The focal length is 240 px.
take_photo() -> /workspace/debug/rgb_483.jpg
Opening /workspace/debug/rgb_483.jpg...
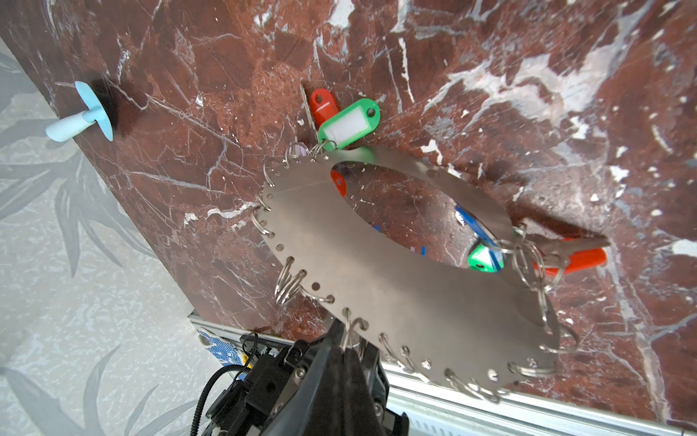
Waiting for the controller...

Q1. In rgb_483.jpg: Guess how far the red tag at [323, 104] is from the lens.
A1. about 185 millimetres

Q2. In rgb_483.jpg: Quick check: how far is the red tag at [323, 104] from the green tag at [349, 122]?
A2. about 30 millimetres

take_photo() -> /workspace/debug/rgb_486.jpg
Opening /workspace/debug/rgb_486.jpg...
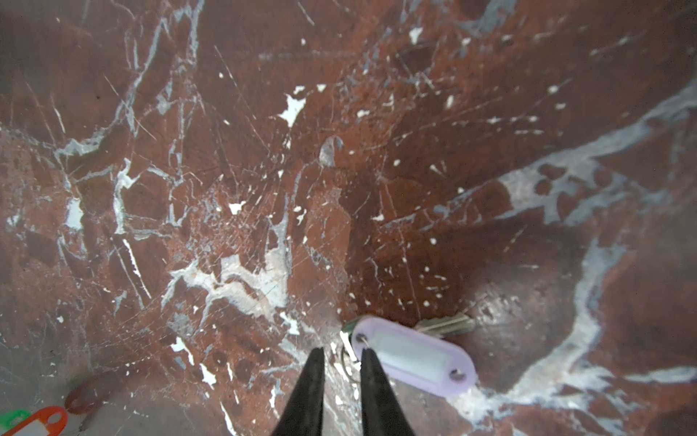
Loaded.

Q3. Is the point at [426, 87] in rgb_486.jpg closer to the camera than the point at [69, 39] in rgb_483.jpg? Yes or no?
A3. yes

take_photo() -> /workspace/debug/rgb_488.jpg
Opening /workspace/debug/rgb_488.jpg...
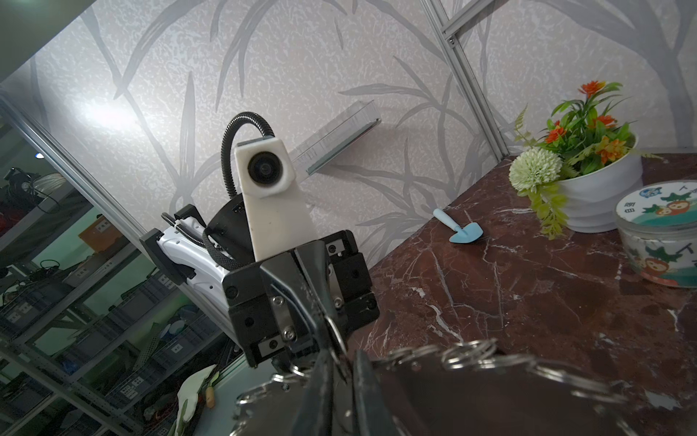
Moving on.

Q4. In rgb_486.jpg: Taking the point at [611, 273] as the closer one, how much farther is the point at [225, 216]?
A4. about 40 millimetres

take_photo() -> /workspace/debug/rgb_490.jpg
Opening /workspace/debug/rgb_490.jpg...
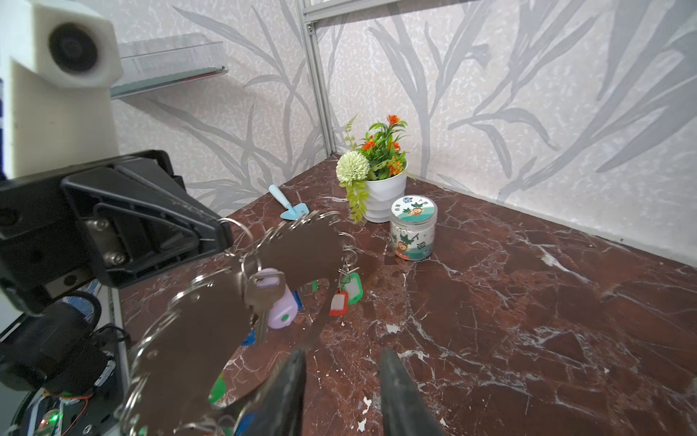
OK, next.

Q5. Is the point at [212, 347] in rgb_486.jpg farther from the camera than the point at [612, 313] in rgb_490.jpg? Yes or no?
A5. no

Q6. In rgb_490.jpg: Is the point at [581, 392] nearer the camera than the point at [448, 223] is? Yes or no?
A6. yes

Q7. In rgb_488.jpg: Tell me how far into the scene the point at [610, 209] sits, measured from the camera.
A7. about 362 millimetres

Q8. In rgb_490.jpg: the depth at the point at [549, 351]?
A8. about 318 millimetres

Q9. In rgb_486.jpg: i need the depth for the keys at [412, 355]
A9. about 97 millimetres

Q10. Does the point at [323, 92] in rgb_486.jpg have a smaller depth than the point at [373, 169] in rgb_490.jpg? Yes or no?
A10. yes

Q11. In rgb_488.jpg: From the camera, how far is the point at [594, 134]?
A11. about 365 millimetres

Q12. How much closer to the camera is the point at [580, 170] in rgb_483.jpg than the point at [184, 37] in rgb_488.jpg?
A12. 490 millimetres

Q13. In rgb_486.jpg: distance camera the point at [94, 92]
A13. about 132 millimetres

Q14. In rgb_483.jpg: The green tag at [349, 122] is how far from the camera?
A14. about 170 millimetres

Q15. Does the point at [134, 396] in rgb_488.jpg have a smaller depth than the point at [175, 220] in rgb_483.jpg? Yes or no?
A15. no

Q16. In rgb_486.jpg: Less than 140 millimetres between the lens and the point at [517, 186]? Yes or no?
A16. yes

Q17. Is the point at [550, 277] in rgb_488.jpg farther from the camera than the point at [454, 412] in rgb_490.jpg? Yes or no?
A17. yes

